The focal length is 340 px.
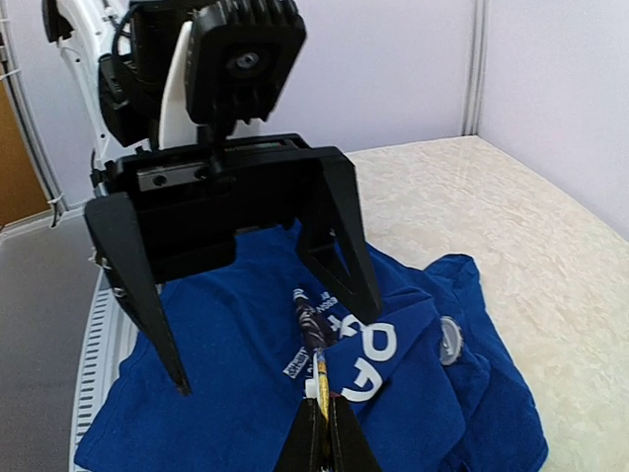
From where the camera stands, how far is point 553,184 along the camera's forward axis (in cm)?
59.4

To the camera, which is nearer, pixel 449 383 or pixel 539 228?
pixel 449 383

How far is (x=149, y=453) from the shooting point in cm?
23.5

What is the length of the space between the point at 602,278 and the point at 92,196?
938mm

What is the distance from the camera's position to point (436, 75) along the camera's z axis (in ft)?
2.33

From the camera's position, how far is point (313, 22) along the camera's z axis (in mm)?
563

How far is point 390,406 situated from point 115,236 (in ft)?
0.64

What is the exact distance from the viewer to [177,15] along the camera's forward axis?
143mm

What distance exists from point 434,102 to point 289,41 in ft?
2.52

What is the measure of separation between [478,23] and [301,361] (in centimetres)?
82.4

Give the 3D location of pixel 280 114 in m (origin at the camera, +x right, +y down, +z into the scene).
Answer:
(-0.069, -0.250, 0.660)

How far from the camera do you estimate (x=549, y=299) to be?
0.35 metres

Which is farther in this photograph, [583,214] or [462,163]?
[462,163]

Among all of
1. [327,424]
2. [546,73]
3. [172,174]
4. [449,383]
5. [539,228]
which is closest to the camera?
[327,424]

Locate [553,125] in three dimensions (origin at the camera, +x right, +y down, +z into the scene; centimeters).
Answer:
(49.8, -23.0, 55.5)

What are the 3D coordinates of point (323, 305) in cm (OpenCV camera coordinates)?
(1.0, 7.6, 36.4)

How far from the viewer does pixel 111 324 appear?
0.36 metres

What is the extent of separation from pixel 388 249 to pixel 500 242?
6.85 inches

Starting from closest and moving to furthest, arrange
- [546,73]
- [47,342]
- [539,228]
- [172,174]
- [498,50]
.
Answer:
1. [172,174]
2. [47,342]
3. [539,228]
4. [546,73]
5. [498,50]

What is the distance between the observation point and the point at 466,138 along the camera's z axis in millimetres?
766

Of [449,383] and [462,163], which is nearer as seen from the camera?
[449,383]

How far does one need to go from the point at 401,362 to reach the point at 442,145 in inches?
25.04

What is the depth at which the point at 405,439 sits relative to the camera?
0.20 m
